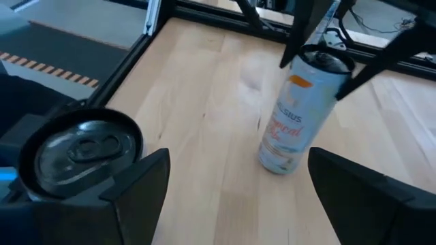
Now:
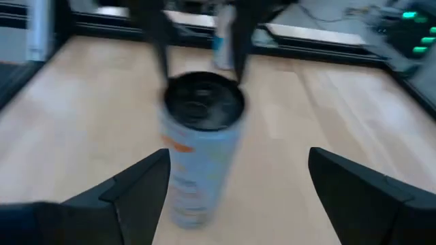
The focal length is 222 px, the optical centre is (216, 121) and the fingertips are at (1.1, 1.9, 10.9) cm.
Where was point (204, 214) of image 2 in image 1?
[292, 159]
